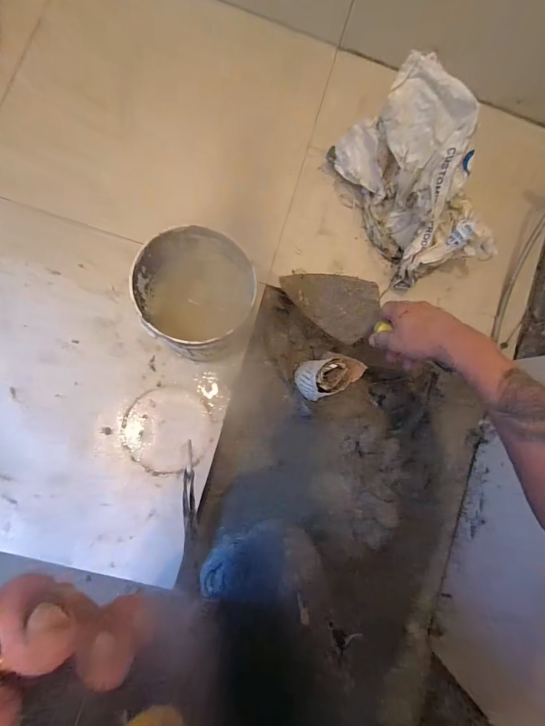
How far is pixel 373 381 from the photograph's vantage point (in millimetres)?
669

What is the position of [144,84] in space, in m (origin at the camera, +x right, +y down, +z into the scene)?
(-0.270, -0.587, 0.681)

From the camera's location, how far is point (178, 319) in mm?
523

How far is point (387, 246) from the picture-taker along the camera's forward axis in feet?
2.257

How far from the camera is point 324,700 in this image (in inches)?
14.97

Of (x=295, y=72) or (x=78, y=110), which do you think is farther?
(x=295, y=72)

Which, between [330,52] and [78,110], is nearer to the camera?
[78,110]

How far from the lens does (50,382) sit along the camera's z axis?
1.929 ft

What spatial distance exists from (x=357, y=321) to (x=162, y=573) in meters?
0.547

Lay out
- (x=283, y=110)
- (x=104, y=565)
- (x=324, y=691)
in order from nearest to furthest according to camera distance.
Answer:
(x=324, y=691) < (x=104, y=565) < (x=283, y=110)

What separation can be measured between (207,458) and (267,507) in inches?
6.48

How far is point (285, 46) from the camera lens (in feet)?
2.431

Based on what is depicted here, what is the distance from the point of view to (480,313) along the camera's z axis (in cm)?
71.2

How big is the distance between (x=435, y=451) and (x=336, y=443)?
0.215 m

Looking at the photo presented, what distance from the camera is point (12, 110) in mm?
614

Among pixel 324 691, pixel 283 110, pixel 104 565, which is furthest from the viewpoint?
pixel 283 110

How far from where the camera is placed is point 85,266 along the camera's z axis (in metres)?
0.612

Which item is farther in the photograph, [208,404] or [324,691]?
[208,404]

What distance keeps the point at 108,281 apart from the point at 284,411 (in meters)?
0.430

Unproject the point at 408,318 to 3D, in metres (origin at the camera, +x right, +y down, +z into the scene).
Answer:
(0.171, -0.056, 0.405)

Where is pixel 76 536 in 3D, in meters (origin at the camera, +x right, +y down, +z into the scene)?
(-0.335, 0.296, 0.551)

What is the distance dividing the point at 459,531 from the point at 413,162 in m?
0.720

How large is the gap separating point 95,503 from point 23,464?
0.145 meters
